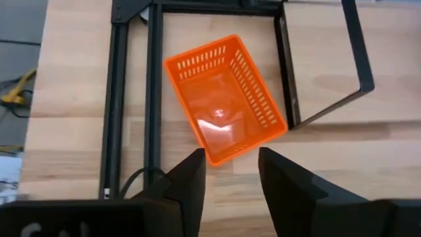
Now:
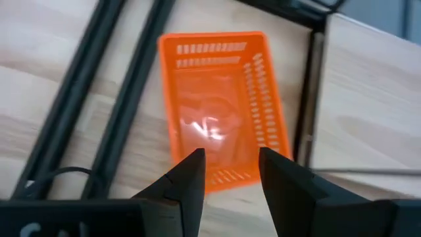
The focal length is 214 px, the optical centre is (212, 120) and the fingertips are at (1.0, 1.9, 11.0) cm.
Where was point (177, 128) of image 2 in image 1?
[196, 125]
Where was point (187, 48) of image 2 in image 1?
[184, 63]
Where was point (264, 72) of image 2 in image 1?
[245, 62]
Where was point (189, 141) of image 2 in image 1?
[207, 133]
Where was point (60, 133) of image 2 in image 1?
[115, 151]
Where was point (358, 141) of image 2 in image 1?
[333, 92]
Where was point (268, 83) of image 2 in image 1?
[251, 70]
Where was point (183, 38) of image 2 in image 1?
[179, 57]
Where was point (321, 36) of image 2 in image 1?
[282, 20]
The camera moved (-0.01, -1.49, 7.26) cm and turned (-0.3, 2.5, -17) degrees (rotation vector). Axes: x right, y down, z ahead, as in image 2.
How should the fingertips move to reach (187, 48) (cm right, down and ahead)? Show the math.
Same point in image 1: (184, 63)
Lens distortion: small
Without the rotation = (184, 63) rotated by (0.3, -2.5, 17) degrees = (193, 54)
Parallax in x = 193 − 187 = 6 px, too small to triangulate
Depth by eye ≈ 22.5 cm
Right of the camera = (x − centre x) × depth / focal length = (187 − 212) × 22.5 / 214 = -2.6 cm
Down from the camera = (y − centre y) × depth / focal length = (48 − 120) × 22.5 / 214 = -7.6 cm
From the fingertips = (right, down, depth) − fingertips = (-2.6, -7.6, 22.5) − (1.0, 1.9, 11.0) = (-3.6, -9.5, 11.5) cm
Between the fingers? no
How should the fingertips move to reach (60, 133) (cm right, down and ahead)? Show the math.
Same point in image 1: (115, 151)
Lens distortion: small
Without the rotation = (115, 151) rotated by (0.3, -2.5, 17) degrees = (99, 119)
Parallax in x = 99 − 60 = 39 px
Pixels from centre = 99 − 212 = -113 px
Depth = (focal length × move right − pixels from centre × move ahead) / parallax = (214 × (-0.01) − (-113) × 7.26) / 39 = (-2.14 − (-820.38)) / 39 = 818.24 / 39 = 21.0 cm
Right of the camera ≈ -15.1 cm
Down from the camera ≈ 1.3 cm
From the fingertips = (right, down, depth) − fingertips = (-15.1, 1.3, 21.0) − (1.0, 1.9, 11.0) = (-16.1, -0.6, 10.0) cm
Between the fingers? no
